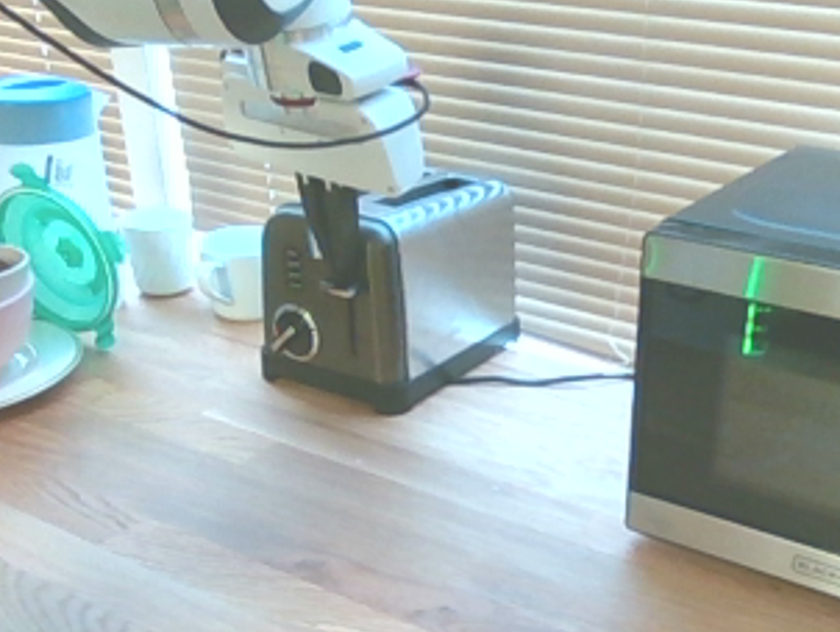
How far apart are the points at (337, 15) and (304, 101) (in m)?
0.07
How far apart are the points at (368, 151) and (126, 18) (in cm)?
19.0
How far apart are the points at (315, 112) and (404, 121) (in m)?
0.08
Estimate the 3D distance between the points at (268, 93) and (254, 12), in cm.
17.0
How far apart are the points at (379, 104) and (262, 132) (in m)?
0.15
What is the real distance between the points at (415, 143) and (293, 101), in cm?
10.1
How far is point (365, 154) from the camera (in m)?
0.84
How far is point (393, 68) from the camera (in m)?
0.81
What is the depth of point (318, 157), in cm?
88.2
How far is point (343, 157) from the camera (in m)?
0.86
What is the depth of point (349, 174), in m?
0.87
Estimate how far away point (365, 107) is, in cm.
80.6
